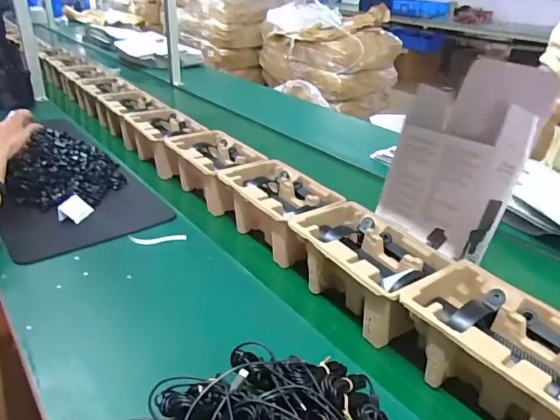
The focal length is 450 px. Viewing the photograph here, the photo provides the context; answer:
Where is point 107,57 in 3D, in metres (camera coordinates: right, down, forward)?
(-0.946, -0.837, 2.474)

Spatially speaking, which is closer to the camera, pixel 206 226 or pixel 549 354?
pixel 549 354

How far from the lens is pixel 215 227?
0.950 m

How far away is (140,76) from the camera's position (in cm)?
220.0

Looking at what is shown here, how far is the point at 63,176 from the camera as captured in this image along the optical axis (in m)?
0.962

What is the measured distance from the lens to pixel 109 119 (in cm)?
131.3

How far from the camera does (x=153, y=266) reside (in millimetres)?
779

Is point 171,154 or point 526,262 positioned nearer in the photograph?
point 526,262

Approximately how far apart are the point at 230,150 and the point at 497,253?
0.637 metres

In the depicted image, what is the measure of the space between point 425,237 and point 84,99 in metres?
1.216

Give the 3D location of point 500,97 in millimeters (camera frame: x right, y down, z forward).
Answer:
(366, -187, 749)

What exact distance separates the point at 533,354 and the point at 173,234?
62.3 cm

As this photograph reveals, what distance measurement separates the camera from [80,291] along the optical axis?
705 mm

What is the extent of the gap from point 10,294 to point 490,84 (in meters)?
0.848

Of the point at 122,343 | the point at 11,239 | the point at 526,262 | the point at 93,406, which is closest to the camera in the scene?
the point at 93,406

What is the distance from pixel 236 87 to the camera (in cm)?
196.9

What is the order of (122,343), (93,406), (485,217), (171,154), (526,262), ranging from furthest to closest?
(171,154) > (526,262) > (485,217) > (122,343) > (93,406)

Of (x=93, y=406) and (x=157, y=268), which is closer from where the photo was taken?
(x=93, y=406)

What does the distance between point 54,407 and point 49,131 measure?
774 mm

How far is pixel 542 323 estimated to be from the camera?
0.555m

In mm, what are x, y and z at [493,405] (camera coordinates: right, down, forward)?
(258, 237, 545)

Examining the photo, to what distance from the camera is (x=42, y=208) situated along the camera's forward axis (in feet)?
2.941

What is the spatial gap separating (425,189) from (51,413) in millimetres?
588
